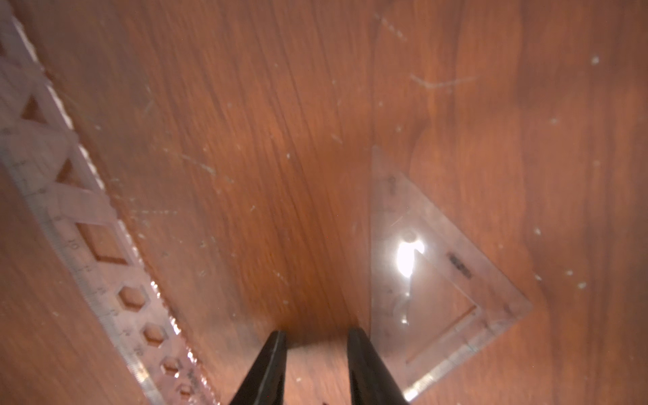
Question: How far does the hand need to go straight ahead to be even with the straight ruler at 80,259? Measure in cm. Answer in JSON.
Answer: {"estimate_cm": 1.3}

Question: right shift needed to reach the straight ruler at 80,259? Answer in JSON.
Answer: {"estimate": false}

